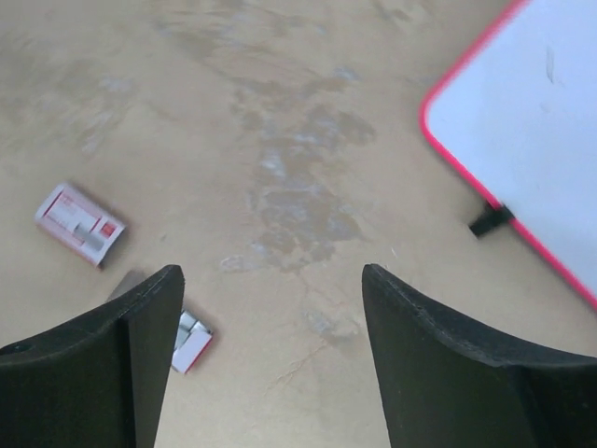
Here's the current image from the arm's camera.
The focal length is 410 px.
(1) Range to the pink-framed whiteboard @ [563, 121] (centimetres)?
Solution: 26.4 centimetres
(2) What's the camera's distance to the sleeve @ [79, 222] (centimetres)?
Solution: 31.2 centimetres
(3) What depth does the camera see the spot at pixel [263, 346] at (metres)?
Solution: 0.312 metres
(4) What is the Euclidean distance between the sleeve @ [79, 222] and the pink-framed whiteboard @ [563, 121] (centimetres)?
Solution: 35.1 centimetres
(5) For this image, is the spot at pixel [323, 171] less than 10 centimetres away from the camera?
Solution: no
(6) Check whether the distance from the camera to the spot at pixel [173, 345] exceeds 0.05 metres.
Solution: yes
